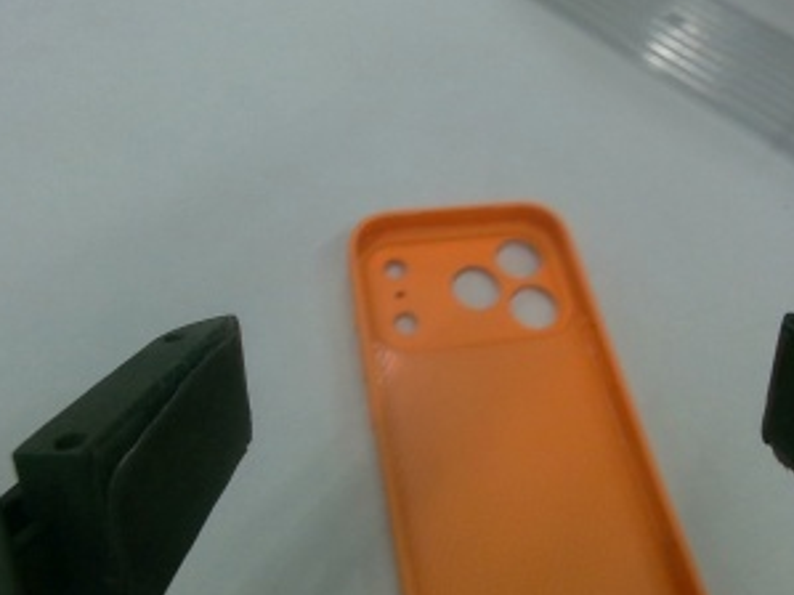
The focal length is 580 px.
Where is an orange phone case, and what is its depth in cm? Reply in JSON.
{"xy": [537, 535], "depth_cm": 15.6}
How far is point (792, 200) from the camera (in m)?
0.24
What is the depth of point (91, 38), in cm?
22.9
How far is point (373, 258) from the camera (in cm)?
19.1
